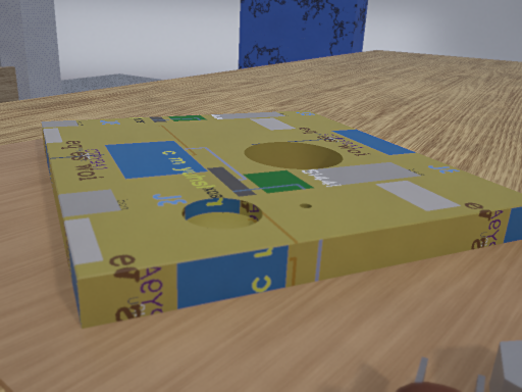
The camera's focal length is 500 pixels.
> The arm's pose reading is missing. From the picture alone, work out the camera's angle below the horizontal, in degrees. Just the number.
20
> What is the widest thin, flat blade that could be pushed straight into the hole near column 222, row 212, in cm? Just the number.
3
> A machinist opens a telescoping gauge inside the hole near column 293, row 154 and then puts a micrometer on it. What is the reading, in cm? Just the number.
5
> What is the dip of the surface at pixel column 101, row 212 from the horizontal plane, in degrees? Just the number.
0
